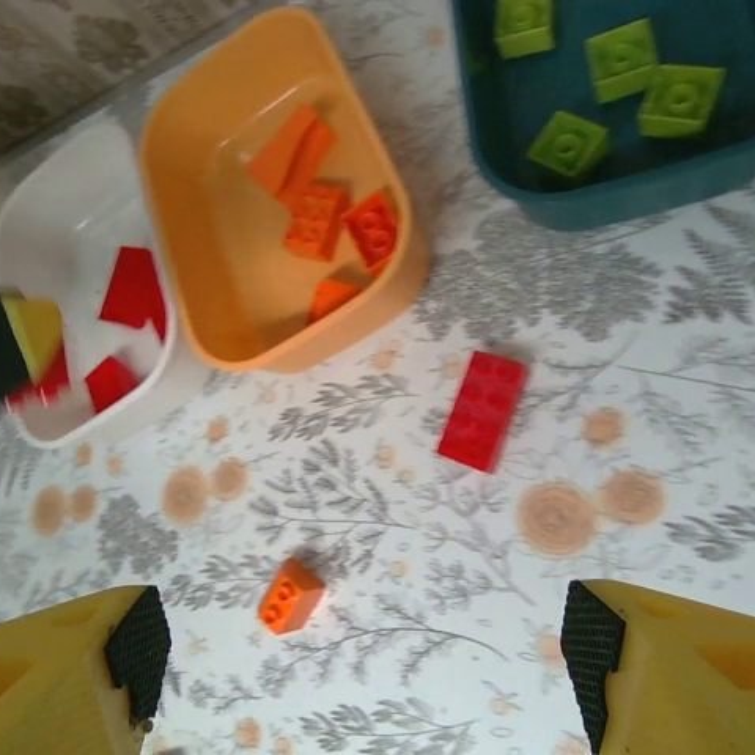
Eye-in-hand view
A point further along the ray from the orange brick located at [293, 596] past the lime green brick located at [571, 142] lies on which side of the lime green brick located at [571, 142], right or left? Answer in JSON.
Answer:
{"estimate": "right"}
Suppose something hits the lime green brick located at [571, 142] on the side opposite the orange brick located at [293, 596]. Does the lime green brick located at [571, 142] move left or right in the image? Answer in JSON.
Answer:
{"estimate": "left"}
